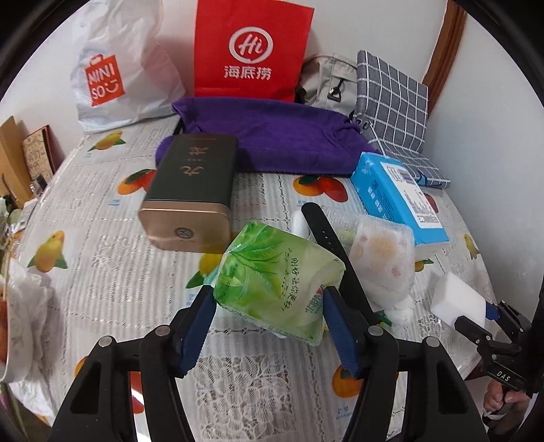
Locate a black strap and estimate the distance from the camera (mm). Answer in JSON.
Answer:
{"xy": [333, 244], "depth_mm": 171}

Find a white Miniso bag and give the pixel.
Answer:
(119, 68)

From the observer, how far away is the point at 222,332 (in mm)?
161

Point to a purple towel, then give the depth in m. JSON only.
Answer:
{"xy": [272, 136], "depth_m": 0.342}

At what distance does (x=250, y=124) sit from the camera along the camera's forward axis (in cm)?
35.3

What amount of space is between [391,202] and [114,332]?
328 millimetres

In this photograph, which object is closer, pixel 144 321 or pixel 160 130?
pixel 144 321

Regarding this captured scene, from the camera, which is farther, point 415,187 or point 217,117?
point 217,117

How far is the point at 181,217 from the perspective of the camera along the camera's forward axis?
15.5 centimetres

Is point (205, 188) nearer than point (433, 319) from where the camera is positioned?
Yes

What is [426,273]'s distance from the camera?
233mm

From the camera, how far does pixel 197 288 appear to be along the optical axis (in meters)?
0.179

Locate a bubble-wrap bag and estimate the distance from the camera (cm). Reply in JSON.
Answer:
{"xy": [380, 258], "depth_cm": 17.4}

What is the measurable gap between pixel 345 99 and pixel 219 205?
432 mm

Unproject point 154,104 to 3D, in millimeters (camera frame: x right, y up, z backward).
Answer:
(-224, 258, -304)

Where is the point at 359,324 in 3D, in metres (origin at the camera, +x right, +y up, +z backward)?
(0.037, -0.036, -0.075)

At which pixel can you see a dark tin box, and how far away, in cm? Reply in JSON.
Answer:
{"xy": [193, 190], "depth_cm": 16.1}

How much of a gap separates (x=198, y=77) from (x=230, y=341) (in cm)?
46.7

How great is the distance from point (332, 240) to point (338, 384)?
0.133 metres

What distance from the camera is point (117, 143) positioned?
0.282m

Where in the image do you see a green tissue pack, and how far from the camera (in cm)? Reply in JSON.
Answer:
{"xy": [275, 275], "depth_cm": 11.6}

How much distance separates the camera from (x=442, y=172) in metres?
0.498

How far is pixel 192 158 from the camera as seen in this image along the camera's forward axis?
18.4cm
